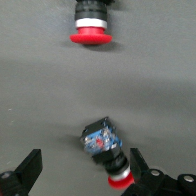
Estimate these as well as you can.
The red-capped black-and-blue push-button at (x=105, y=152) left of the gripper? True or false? False
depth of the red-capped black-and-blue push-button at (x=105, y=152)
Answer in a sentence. The photo places the red-capped black-and-blue push-button at (x=105, y=152) at a depth of 6 inches.
